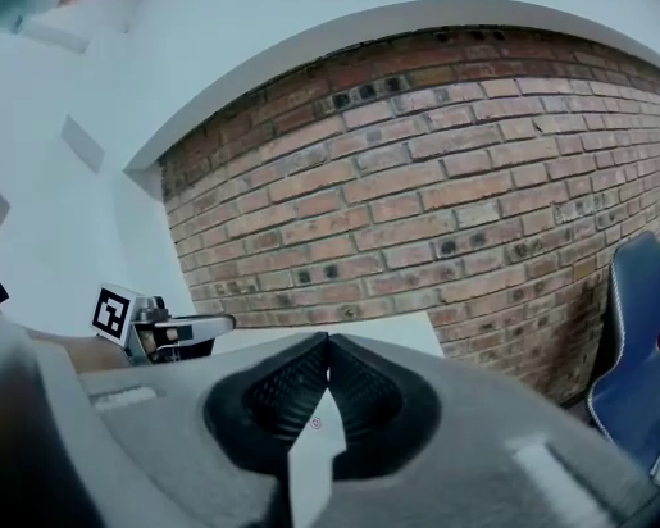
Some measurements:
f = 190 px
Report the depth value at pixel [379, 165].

40.9 centimetres

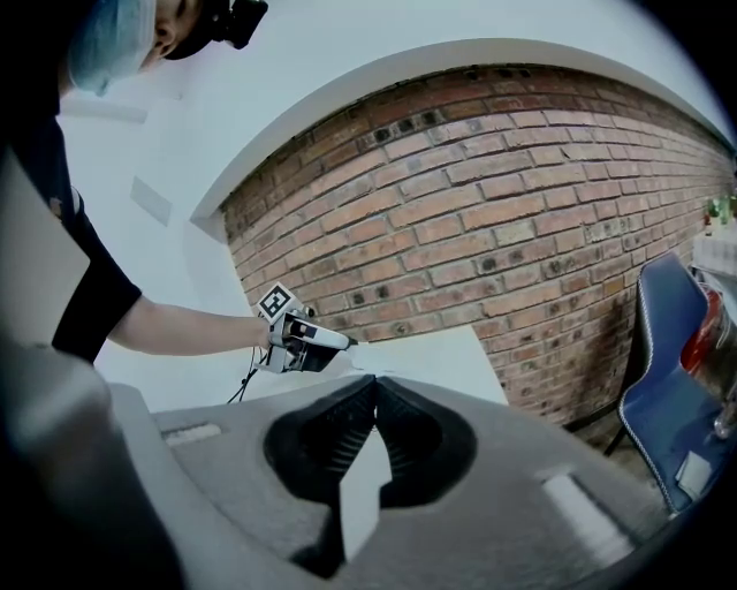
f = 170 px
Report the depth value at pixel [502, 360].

44.0 centimetres

